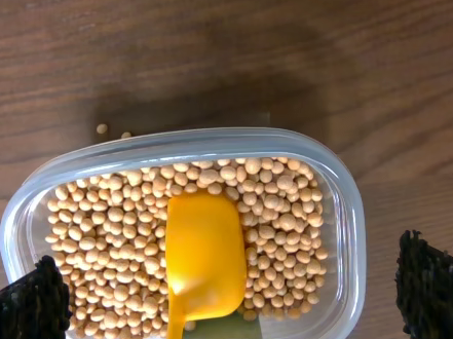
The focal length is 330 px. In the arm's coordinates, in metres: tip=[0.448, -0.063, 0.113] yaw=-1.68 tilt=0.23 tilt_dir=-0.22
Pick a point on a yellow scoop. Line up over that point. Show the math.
Yellow scoop: at (206, 270)
Where the gripper would land: (215, 205)
Gap right in the picture ≈ -0.004 m
Gap up in the picture ≈ -0.029 m
Picture right, in the arm's axes = (cos(yaw), sin(yaw)) = (cos(-1.68), sin(-1.68)) = (-0.109, -0.994)
Picture up, in the arm's axes = (-sin(yaw), cos(yaw)) = (0.994, -0.109)
Move = gap right × picture right + gap up × picture up = -0.004 × (-0.109, -0.994) + (-0.029) × (0.994, -0.109) = (-0.028, 0.007) m
Target = tip + move = (0.448, -0.063) + (-0.028, 0.007) = (0.420, -0.056) m
Distance to move = √((-0.028)² + 0.007²) = 0.029 m
Lined up before moving (within 0.02 m)? 0.029 ≥ 0.02, so no
